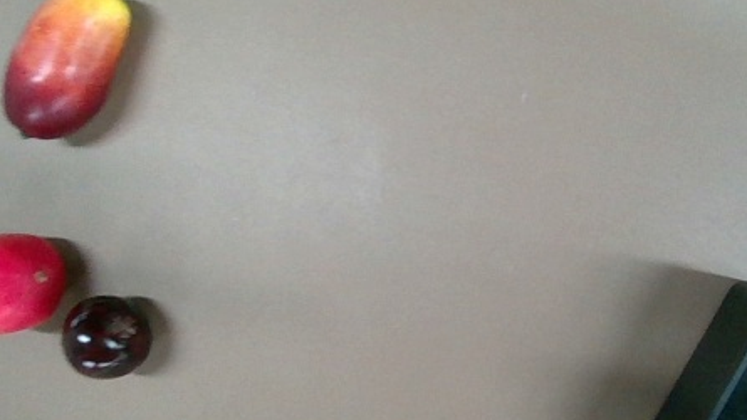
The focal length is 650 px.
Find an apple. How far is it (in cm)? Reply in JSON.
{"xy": [0, 283], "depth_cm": 44.9}
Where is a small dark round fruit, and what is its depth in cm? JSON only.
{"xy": [104, 328], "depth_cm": 45.7}
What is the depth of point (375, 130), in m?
0.477
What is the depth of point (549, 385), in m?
0.471
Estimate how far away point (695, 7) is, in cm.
44.8
